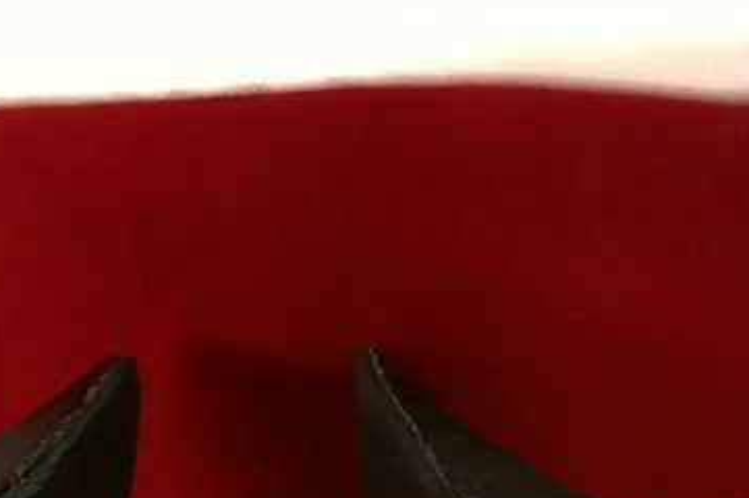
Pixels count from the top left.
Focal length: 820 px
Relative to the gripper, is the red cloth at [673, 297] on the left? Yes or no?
no
